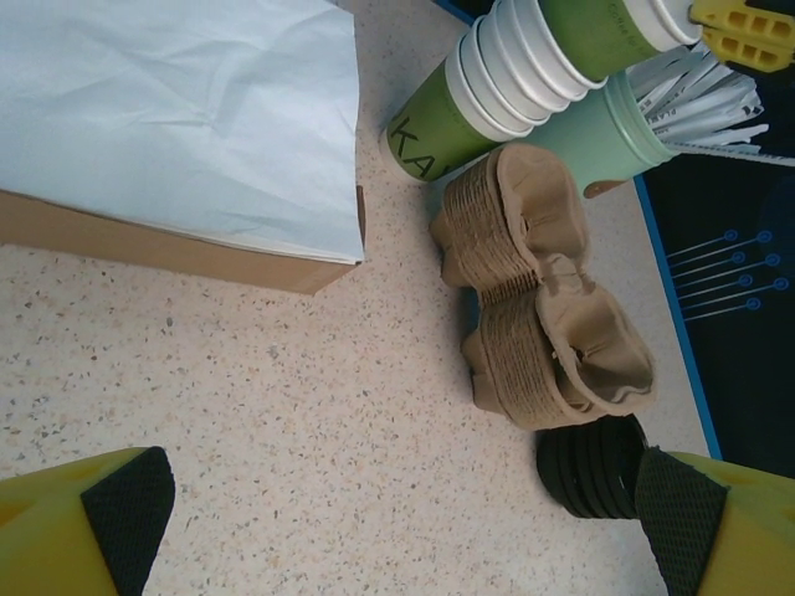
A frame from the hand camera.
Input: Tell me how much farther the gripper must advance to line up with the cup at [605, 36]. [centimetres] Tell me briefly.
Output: That'd be 24.9 centimeters.
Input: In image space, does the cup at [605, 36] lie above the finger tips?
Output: Yes.
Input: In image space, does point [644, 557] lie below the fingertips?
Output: Yes.
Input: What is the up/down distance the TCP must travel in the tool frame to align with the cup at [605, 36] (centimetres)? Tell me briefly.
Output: Offset is 8.1 centimeters up.
